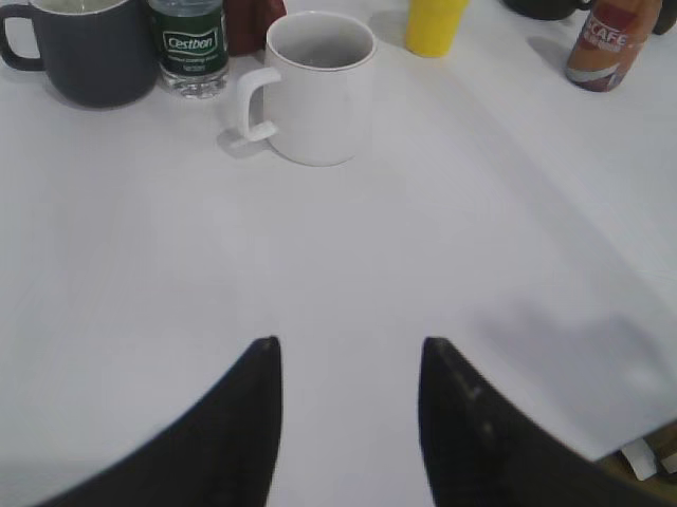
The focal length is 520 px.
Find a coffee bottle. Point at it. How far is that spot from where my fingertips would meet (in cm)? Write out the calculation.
Where the fingertips would meet: pixel (350, 389), depth ≈ 12.0 cm
Coffee bottle: pixel (617, 29), depth ≈ 46.7 cm
Forward = object depth - fingertip depth = 46.7 - 12.0 = 34.7 cm
Right of the fingertips ≈ 24.5 cm
Down from the fingertips ≈ -21.9 cm
Total distance = √(forward² + right² + down²) = √(34.7² + 24.5² + (-21.9)²) = 47.8 cm
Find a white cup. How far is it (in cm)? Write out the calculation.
Position in the image: (315, 76)
Opposite edges: (238, 83), (371, 92)
Size in pixels = √((371 - 238)² + (92 - 83)²) = 133 px
Physical size ≈ 9.7 cm
Depth = focal length · physical size / size in pixels = 520 · 9.7 / 133 = 37.9 cm
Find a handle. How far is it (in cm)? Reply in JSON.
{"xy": [259, 78], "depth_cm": 36.6}
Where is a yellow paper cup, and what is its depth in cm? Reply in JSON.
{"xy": [434, 23], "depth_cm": 50.4}
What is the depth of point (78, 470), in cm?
26.0
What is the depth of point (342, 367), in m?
0.306
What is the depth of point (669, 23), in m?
0.591
